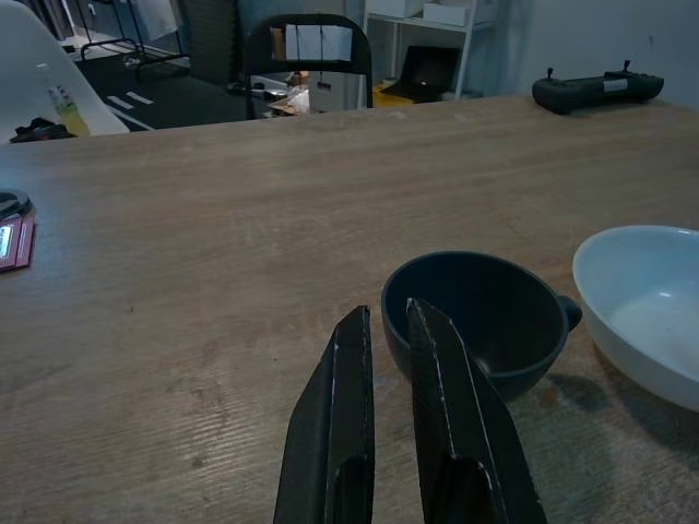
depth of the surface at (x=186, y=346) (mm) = 289
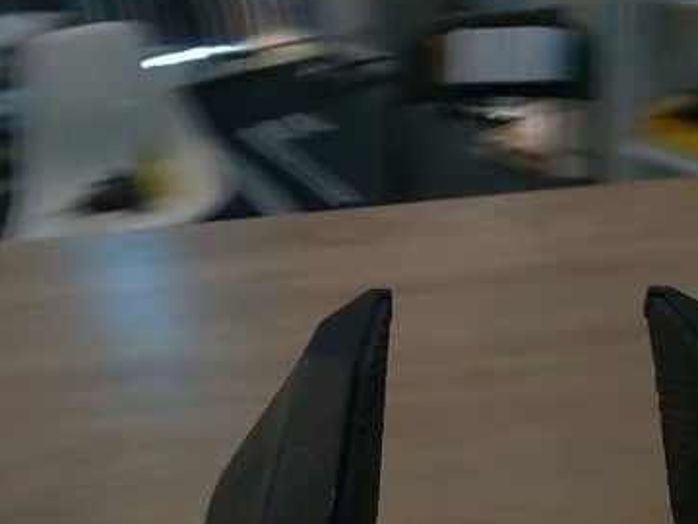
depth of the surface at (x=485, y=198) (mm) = 682
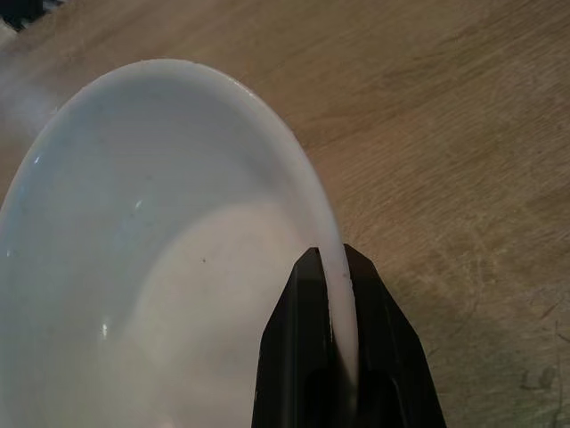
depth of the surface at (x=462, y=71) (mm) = 181
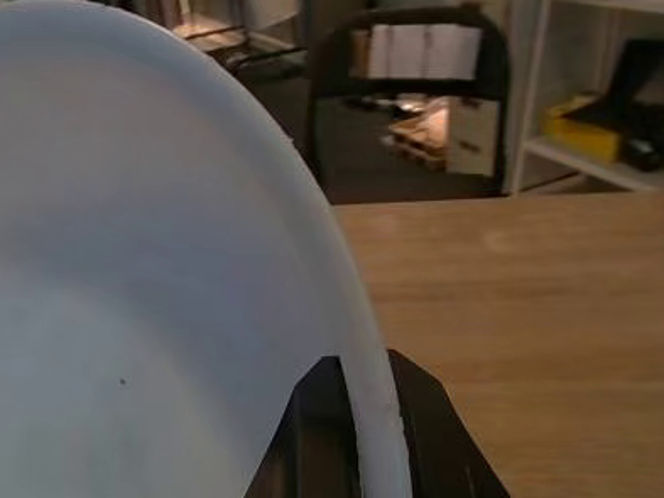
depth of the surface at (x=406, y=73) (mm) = 1245
